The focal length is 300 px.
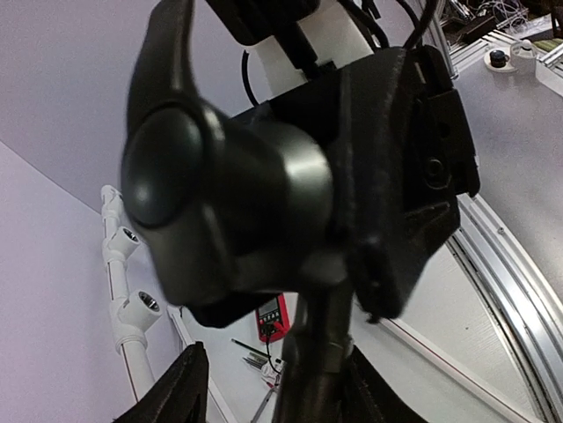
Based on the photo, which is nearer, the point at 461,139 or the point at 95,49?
the point at 461,139

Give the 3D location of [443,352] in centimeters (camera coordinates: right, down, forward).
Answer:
(27.9, 23.9, 39.8)

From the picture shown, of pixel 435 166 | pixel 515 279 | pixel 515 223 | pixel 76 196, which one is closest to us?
pixel 435 166

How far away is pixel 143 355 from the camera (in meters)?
0.24

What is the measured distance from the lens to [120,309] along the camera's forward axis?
0.865ft

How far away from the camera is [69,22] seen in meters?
0.45

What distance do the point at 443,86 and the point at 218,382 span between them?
2.362 feet

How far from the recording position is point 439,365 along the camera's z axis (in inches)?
15.34

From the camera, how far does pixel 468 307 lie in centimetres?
41.1

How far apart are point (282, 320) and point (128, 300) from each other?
39.4 centimetres

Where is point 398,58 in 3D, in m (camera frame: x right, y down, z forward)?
(0.034, -0.040, 0.070)

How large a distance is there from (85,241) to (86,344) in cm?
28.7

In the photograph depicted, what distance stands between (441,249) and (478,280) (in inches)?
3.80

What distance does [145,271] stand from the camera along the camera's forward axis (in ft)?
2.80

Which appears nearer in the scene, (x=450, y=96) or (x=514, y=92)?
(x=450, y=96)

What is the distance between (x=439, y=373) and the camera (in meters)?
0.38

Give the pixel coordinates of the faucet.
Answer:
[230,203]

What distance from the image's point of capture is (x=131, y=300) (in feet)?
0.86
